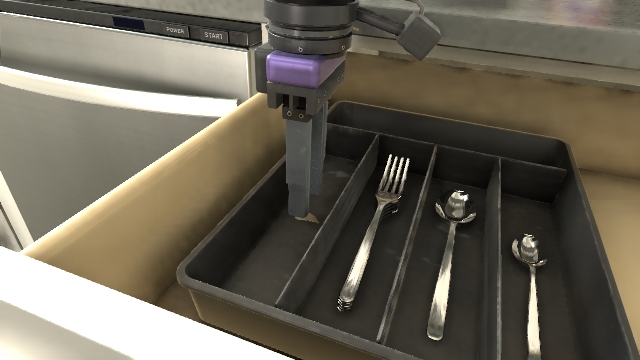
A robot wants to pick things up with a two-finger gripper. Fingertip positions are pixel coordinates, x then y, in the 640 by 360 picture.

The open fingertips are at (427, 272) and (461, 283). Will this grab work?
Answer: Yes

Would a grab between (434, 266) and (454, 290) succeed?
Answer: No

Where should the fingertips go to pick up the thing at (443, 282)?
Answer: [[425, 269], [463, 279]]

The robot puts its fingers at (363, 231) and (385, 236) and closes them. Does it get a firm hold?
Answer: Yes

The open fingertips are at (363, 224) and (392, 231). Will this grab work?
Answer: Yes

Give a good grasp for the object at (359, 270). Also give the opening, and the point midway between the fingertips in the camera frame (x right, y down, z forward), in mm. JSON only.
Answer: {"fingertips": [[360, 228], [389, 235]], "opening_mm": 29, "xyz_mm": [52, 49, 376]}

